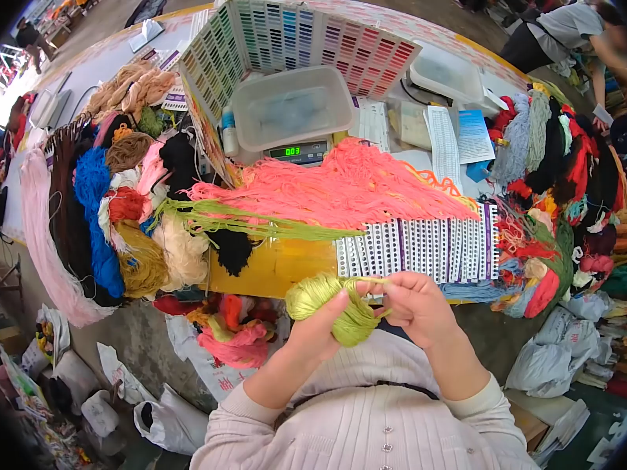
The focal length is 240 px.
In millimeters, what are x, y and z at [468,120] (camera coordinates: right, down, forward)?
(529, -391, 631)

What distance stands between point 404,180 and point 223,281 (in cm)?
57.8

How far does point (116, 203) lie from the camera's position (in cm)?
40.0

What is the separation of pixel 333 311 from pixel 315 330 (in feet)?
0.09

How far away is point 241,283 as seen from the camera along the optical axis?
24.81 inches

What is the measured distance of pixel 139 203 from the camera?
0.46m

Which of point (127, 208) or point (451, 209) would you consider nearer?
point (127, 208)

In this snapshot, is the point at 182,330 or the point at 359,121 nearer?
the point at 359,121

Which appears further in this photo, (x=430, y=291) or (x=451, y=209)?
(x=451, y=209)

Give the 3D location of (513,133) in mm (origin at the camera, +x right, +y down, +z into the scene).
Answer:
(685, -347, 560)

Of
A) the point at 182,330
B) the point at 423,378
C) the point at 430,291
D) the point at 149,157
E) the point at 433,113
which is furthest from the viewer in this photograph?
the point at 182,330

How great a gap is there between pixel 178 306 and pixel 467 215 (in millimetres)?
1090

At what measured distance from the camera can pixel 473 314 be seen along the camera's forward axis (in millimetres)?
1216

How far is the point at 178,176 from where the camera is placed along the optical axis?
0.51 m

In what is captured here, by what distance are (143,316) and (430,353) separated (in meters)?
1.54

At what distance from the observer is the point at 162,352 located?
1.14 m

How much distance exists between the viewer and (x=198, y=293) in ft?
2.00

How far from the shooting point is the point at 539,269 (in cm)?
59.2

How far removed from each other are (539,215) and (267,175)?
99.5cm

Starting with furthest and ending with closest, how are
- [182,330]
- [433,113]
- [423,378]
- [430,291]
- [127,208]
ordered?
[182,330] → [433,113] → [127,208] → [423,378] → [430,291]

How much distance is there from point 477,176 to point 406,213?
1.101ft

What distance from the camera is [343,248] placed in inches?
25.07

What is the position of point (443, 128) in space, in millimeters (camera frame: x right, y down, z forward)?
(402, -330, 620)
